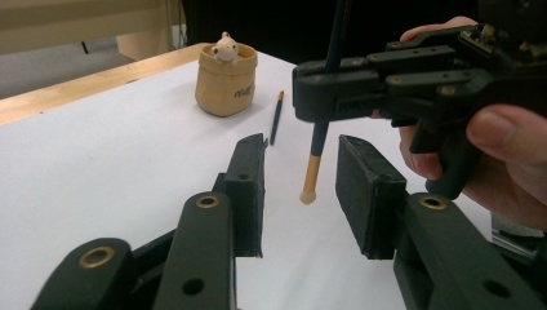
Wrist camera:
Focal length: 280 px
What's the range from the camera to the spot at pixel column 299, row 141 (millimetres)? 360
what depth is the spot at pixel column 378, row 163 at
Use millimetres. 85
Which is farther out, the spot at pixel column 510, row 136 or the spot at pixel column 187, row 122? spot at pixel column 187, row 122
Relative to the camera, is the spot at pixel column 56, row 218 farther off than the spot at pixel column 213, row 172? No
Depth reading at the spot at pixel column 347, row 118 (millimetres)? 141
